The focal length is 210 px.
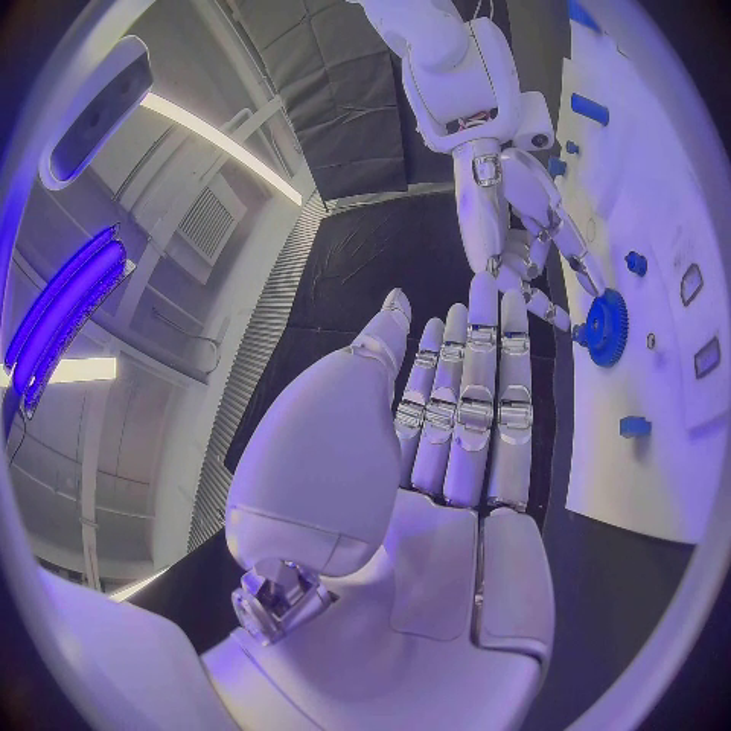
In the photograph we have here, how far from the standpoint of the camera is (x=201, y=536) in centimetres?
96.7

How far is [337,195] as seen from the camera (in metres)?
1.153

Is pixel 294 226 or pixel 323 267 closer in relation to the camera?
pixel 323 267

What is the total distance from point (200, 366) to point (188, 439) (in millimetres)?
500

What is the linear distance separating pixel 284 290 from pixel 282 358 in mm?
436

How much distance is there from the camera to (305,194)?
163.5 cm

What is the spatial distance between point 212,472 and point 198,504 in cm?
27.2

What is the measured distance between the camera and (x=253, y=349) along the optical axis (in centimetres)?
122.6

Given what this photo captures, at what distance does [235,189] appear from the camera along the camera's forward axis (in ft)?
5.134

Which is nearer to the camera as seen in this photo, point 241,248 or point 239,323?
point 239,323

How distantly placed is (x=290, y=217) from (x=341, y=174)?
0.789 meters

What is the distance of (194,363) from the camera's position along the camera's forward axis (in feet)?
4.913

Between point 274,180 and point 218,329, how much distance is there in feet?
3.618

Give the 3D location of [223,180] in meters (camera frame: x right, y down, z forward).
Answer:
(-1.383, -1.436, 1.394)

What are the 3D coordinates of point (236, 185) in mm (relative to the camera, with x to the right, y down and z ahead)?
(-1338, -1497, 1562)

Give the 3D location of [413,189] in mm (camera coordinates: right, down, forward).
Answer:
(263, -858, 1061)

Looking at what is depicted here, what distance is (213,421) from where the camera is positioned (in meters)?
1.207

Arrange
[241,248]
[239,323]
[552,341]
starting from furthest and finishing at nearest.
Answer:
1. [241,248]
2. [239,323]
3. [552,341]

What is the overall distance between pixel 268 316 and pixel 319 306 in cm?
43.6

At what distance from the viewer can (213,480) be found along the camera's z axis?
1053mm

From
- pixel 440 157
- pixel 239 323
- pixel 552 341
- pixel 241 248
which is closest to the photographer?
pixel 552 341

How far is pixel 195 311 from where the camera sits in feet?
4.997
